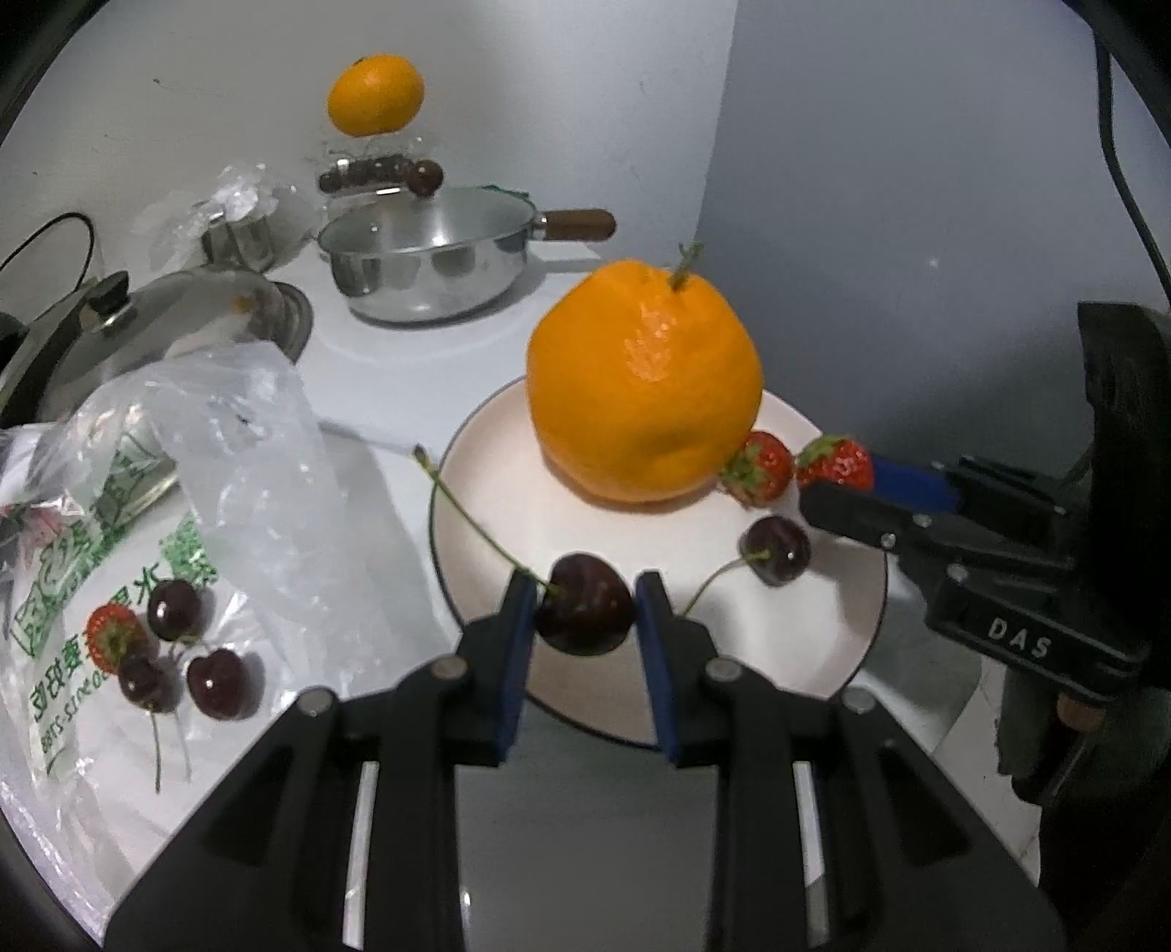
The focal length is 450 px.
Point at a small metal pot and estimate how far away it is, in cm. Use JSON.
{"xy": [408, 259], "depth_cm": 23.9}
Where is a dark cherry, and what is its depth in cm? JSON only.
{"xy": [587, 606], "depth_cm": 10.8}
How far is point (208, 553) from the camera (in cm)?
9.4
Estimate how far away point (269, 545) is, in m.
0.105
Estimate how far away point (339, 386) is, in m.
0.244
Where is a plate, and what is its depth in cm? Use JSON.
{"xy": [806, 633], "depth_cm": 15.4}
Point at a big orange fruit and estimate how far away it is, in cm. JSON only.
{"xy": [644, 368], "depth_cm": 13.5}
